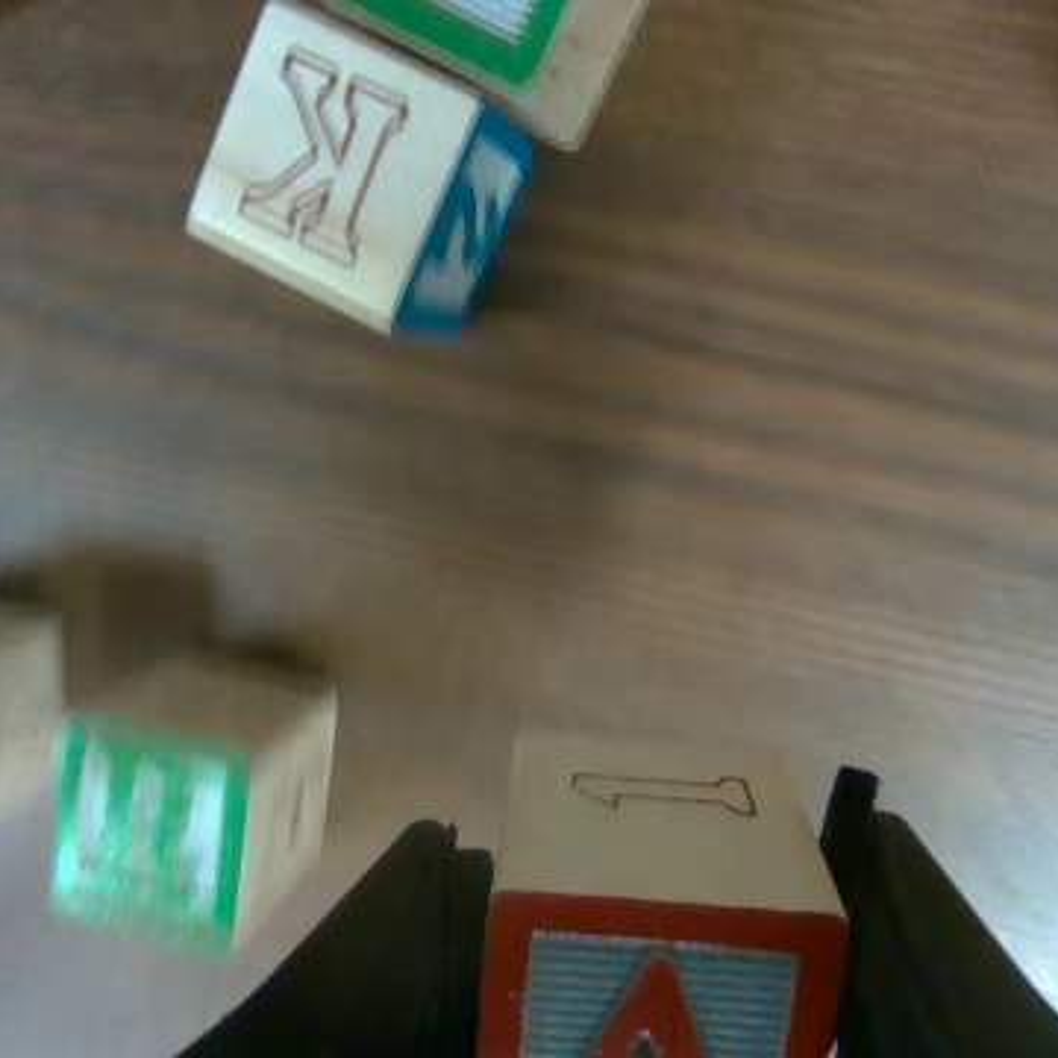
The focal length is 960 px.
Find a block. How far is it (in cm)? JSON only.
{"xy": [362, 177], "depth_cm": 11.4}
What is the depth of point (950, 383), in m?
0.137
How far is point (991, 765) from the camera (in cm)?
14.5
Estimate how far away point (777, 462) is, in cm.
14.3
